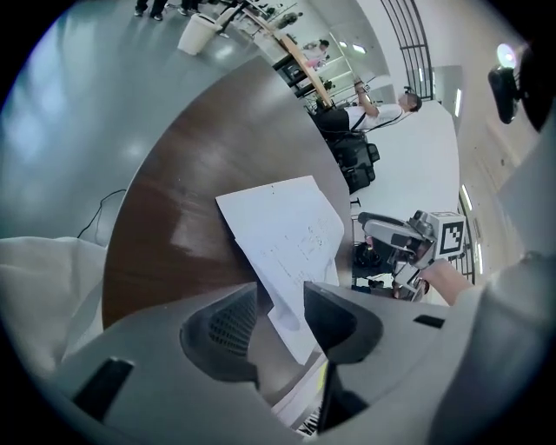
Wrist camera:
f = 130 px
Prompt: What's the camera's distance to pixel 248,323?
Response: 8.0 cm

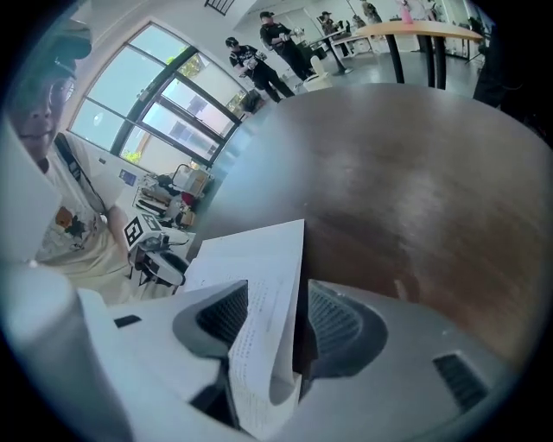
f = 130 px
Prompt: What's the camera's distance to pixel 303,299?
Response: 10.7 cm

